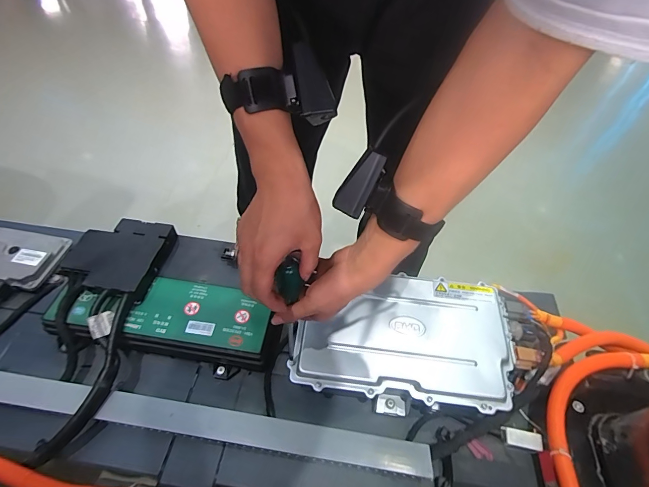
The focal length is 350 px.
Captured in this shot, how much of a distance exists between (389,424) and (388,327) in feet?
0.47

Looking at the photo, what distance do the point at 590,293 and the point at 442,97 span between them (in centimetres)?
212.3

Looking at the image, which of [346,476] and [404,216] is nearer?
[404,216]

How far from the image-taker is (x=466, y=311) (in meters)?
0.57

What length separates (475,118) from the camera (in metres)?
0.27

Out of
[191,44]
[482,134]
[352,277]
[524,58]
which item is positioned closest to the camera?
[524,58]

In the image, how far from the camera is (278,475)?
49.2cm

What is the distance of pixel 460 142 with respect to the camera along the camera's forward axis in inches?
10.91

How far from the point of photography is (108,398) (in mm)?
503

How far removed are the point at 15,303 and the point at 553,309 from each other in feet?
3.15

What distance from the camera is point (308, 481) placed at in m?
0.49

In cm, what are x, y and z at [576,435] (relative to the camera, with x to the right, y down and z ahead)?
(34.7, 26.4, 48.5)

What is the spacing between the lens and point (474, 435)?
49.8 cm

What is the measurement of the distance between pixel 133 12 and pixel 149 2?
0.13 metres

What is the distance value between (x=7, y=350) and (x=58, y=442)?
21.9cm

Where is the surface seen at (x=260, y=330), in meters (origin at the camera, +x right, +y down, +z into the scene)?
(-0.100, 0.136, 0.551)

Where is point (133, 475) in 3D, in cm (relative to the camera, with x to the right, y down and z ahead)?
(-26.6, 32.4, 49.2)

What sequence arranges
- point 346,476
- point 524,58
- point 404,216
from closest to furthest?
point 524,58
point 404,216
point 346,476

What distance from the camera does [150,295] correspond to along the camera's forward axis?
0.58m

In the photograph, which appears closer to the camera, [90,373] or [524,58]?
[524,58]

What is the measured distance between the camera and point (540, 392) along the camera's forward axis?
1.815 feet

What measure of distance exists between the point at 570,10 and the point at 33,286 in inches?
31.43

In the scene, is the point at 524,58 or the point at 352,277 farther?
the point at 352,277
